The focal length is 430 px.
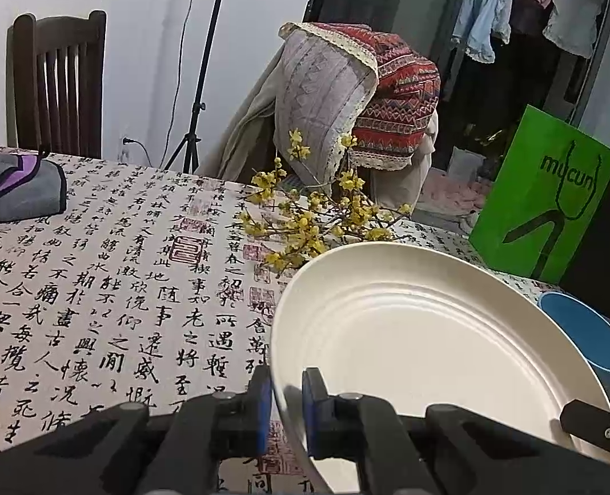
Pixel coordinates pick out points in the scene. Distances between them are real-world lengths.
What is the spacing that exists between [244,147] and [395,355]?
111.3 centimetres

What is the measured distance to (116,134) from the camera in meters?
1.425

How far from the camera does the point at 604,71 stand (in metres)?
1.904

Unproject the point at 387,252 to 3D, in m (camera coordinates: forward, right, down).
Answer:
(0.240, 0.047, 0.003)

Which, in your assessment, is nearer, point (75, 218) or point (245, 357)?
point (245, 357)

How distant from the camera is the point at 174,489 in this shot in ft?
0.189

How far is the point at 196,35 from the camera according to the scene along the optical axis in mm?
1522

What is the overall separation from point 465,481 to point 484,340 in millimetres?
186

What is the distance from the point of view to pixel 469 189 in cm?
362.0

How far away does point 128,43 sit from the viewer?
1.297 m

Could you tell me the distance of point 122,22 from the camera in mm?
1166

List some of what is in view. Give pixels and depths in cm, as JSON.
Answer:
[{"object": "calligraphy-print cloth", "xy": [76, 303], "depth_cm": 35.7}, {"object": "grey pouch", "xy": [19, 185], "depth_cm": 47.2}, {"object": "cream ridged plate", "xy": [418, 342], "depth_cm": 21.6}]

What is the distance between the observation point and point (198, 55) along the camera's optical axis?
1.567 meters

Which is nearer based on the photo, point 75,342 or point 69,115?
point 75,342

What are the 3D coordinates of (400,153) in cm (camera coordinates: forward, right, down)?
(114.5, 26.3, -26.0)

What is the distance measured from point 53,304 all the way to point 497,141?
13.407 ft

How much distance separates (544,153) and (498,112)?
11.060 feet
